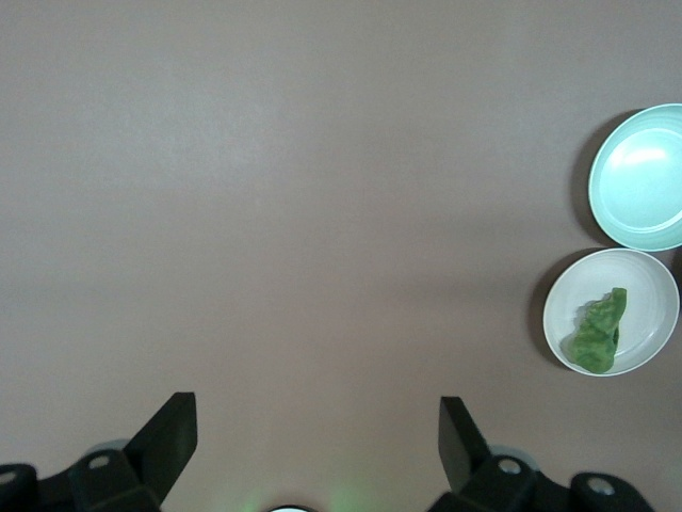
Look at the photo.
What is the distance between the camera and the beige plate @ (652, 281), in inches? about 23.6 in
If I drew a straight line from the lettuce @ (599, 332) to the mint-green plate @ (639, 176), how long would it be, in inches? about 9.0 in
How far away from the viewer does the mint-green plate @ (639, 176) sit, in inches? about 22.7 in
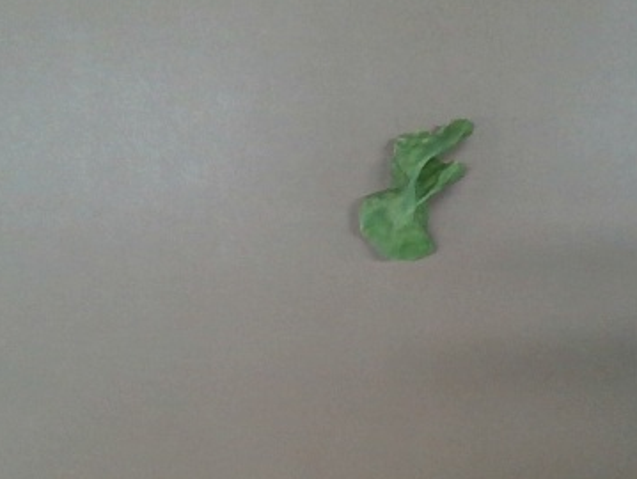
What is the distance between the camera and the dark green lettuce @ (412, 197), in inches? about 22.4 in
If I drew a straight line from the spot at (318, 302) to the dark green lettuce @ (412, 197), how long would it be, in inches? about 5.0 in
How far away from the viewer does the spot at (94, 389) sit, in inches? about 24.8 in
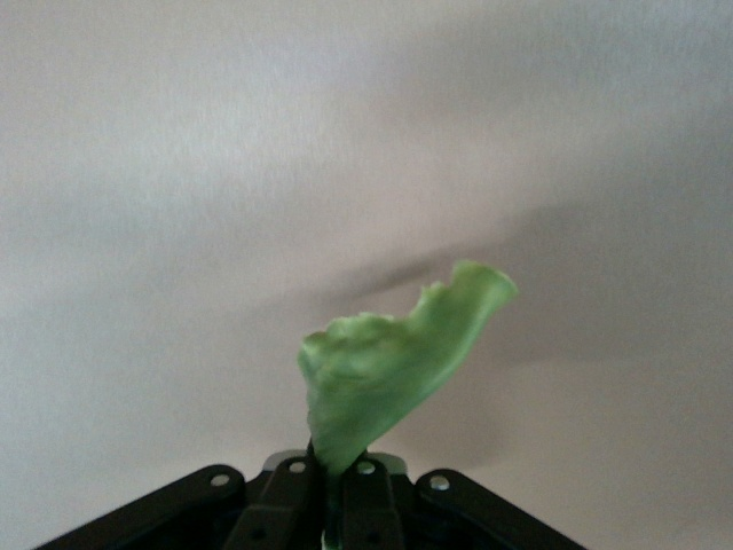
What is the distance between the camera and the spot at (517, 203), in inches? about 6.7 in
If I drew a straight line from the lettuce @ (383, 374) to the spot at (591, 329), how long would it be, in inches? about 4.4 in
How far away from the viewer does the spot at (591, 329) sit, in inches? about 7.3 in
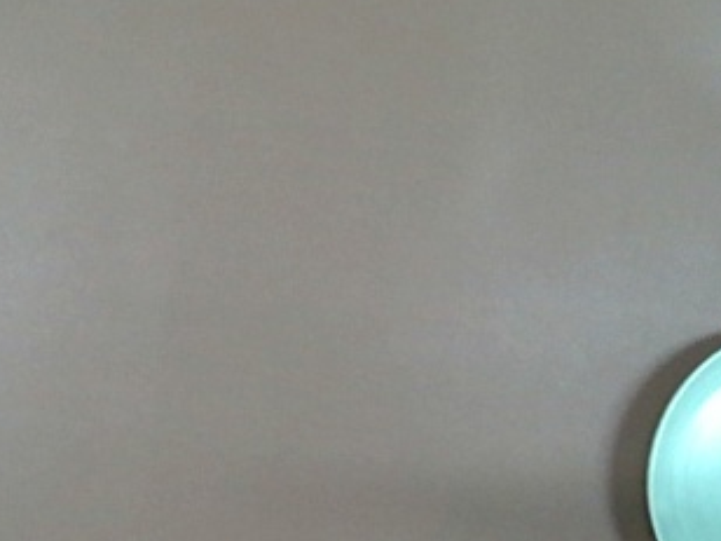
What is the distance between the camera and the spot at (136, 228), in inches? about 22.0 in
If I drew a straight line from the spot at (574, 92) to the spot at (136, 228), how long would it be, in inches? about 11.7 in
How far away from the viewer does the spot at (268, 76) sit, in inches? about 23.1 in
